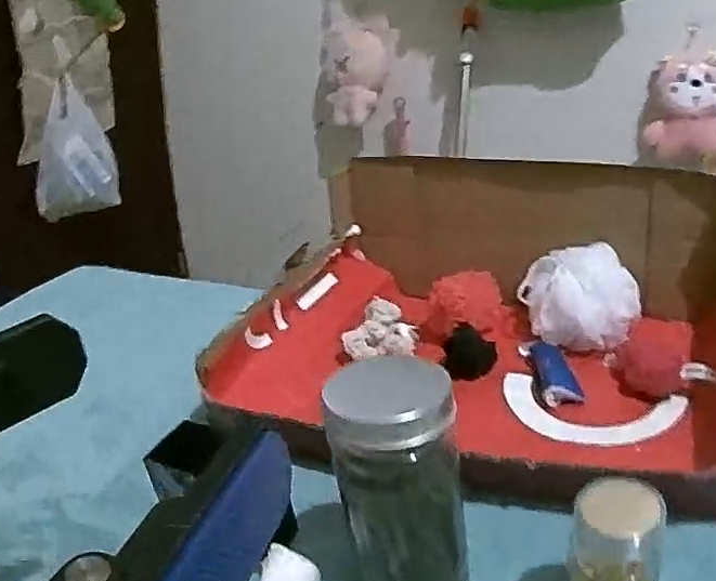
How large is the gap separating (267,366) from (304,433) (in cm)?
10.3

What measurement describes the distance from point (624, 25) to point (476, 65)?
13.49 inches

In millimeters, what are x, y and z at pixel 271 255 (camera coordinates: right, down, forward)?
(-248, -95, 1894)

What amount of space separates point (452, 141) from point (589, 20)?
423mm

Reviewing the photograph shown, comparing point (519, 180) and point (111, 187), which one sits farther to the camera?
point (111, 187)

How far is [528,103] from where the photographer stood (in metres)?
1.40

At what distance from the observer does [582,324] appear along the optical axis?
494 mm

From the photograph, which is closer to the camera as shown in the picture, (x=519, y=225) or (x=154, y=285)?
(x=519, y=225)

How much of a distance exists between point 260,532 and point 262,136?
5.633 feet

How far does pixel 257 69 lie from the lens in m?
1.68

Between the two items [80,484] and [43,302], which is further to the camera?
[43,302]

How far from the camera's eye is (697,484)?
31.1 cm

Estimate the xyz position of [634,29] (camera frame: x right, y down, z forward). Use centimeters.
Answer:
(55.5, -54.8, 122.8)

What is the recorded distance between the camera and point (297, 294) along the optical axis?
1.854 feet

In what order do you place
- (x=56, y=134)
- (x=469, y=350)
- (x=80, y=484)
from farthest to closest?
(x=56, y=134)
(x=469, y=350)
(x=80, y=484)

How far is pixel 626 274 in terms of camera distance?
0.51 m

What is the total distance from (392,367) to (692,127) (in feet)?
3.75

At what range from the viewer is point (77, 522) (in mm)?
394

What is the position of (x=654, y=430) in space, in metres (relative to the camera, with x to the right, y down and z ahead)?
(0.194, 0.097, 0.408)

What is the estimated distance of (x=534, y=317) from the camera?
51.5cm

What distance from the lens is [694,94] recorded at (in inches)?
45.00

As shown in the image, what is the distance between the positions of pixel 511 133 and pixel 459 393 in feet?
3.55

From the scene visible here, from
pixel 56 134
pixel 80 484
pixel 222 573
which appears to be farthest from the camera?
pixel 56 134
